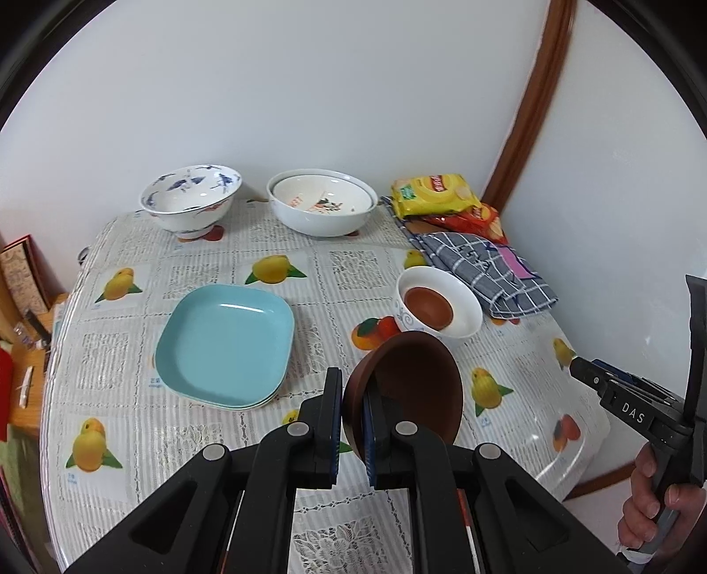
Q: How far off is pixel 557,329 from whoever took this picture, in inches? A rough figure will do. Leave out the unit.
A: 18
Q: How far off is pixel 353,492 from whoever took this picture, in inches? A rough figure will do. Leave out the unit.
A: 8
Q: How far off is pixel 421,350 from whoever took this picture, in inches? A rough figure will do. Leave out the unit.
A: 5
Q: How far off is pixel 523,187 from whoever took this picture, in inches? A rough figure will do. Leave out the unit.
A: 23
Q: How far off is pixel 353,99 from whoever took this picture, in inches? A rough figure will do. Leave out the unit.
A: 17
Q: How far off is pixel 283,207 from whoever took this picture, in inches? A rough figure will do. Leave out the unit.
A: 15
